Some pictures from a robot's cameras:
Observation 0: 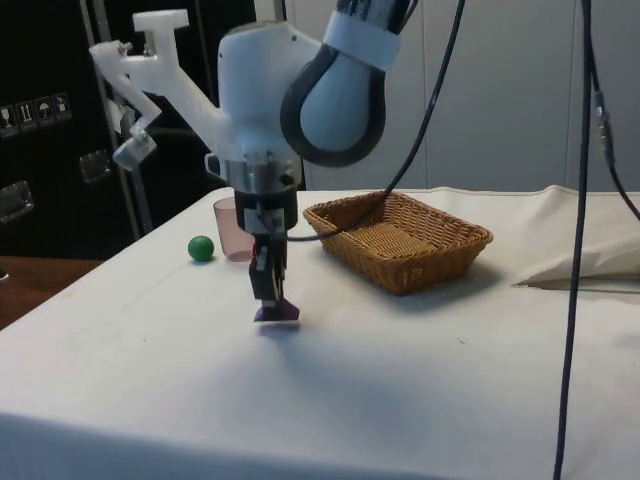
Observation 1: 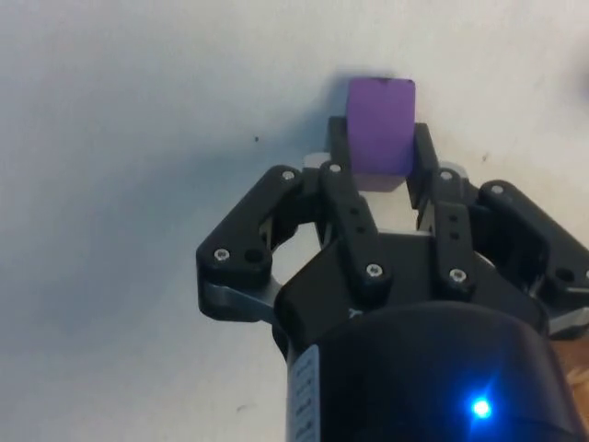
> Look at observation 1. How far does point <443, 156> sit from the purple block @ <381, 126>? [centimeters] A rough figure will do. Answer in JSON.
{"estimate_cm": 6}
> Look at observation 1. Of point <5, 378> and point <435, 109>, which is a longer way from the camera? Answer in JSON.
{"estimate": "point <5, 378>"}
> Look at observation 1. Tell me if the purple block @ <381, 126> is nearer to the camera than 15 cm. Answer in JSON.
{"estimate": false}
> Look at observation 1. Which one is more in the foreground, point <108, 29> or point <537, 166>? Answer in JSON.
{"estimate": "point <108, 29>"}
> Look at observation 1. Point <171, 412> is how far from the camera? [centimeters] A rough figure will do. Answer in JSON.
{"estimate_cm": 41}
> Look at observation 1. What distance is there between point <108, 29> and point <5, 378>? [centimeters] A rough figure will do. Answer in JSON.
{"estimate_cm": 27}
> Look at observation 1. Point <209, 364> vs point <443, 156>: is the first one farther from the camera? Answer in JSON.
{"estimate": true}
